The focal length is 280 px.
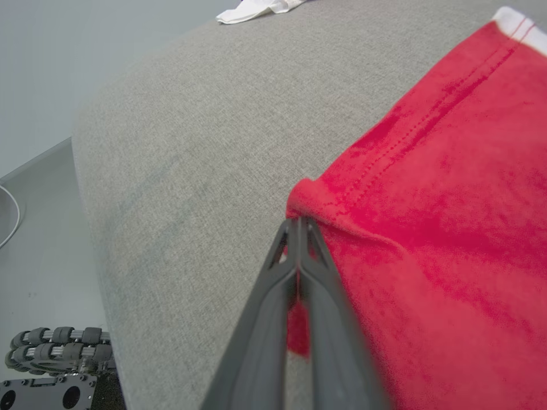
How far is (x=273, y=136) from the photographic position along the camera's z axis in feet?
0.656

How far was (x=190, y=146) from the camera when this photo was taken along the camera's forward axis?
229 millimetres

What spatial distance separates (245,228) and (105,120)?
24.8cm

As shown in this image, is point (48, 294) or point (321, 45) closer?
point (321, 45)

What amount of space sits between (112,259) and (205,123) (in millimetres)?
125

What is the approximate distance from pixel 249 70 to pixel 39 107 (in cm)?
95.2

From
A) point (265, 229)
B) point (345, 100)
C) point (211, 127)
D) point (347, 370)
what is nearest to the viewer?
point (347, 370)

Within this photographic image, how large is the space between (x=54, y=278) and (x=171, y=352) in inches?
32.45

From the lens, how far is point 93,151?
29.7cm

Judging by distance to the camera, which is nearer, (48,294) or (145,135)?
(145,135)

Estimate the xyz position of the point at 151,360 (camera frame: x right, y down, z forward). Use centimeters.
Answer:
(-6.4, 8.3, 15.2)

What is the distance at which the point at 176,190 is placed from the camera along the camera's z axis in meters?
0.208

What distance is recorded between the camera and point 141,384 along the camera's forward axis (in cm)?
14.7

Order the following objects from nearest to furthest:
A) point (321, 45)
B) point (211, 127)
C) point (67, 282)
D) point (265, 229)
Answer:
point (265, 229), point (211, 127), point (321, 45), point (67, 282)

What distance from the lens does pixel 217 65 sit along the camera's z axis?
0.290m

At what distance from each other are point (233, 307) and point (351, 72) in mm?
191

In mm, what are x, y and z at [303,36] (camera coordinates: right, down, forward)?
(30, -167, 274)

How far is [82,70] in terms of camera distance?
2.798ft

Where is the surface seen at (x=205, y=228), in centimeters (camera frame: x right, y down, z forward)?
(-4.2, 1.5, 17.8)

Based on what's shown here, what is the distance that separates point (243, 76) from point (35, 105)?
3.126 ft

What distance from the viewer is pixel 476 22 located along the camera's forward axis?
0.718 feet

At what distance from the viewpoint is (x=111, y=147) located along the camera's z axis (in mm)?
280

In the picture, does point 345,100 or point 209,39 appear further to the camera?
point 209,39
